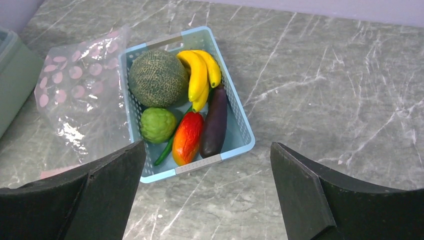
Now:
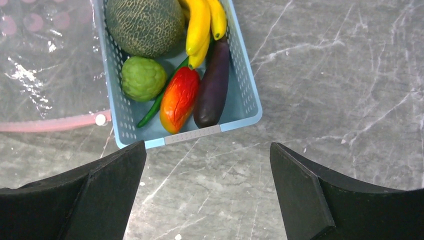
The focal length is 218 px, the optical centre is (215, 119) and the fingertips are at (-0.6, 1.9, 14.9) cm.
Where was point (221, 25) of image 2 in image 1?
[216, 76]
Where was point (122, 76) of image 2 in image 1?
[141, 124]
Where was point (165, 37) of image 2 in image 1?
[173, 90]
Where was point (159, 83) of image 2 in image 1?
[170, 126]
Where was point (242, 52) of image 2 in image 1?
[234, 94]
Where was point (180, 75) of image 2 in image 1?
[187, 118]
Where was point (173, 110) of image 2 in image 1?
[183, 147]
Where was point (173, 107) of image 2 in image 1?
[182, 144]
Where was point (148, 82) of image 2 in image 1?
[161, 126]
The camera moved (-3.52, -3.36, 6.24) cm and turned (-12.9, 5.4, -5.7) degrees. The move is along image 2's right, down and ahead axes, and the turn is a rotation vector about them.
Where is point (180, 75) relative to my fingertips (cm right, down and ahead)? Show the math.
In image 1: (187, 118)
Lens distortion: small
With the camera's turn undone = (187, 118) rotated by (12.9, -5.4, 5.7) degrees = (167, 64)
Shift in x = 167 - 180 = -13 px
Pixels from centre = 167 - 215 = -48 px
Depth = (focal length * move right - pixels from centre * move ahead) / shift = (218 * (-3.52) - (-48) * 6.24) / (-13) = (-767.36 - (-299.52)) / (-13) = -467.84 / (-13) = 36.0 cm
Right of the camera ≈ -5.8 cm
Down from the camera ≈ -7.1 cm
Offset = (right, down, depth) - fingertips = (-5.8, -7.1, 36.0) - (-0.6, 1.9, 14.9) = (-5.2, -9.0, 21.1) cm
Is that point where the fingertips would close? no
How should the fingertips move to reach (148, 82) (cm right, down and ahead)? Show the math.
In image 1: (161, 126)
Lens distortion: small
With the camera's turn undone = (161, 126) rotated by (12.9, -5.4, 5.7) degrees = (139, 69)
Shift in y = 69 - 82 = -13 px
Pixels from centre = 69 - 119 = -50 px
Depth = (focal length * move down - pixels from centre * move ahead) / shift = (218 * (-3.36) - (-50) * 6.24) / (-13) = (-732.48 - (-312)) / (-13) = -420.48 / (-13) = 32.3 cm
Right of the camera ≈ -10.1 cm
Down from the camera ≈ -5.5 cm
Offset = (right, down, depth) - fingertips = (-10.1, -5.5, 32.3) - (-0.6, 1.9, 14.9) = (-9.5, -7.4, 17.4) cm
Is that point where the fingertips would close? no
